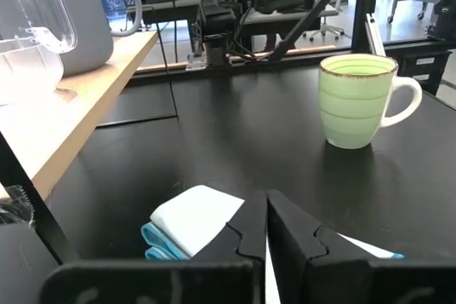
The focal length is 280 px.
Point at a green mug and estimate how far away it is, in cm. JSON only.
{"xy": [360, 81], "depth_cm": 29.9}
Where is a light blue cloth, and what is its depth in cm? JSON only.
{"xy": [165, 250], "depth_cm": 23.7}
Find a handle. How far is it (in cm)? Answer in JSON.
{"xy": [401, 82], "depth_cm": 32.0}
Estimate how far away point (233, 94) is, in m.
0.560
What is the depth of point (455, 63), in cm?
291.3
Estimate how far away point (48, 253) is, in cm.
26.4
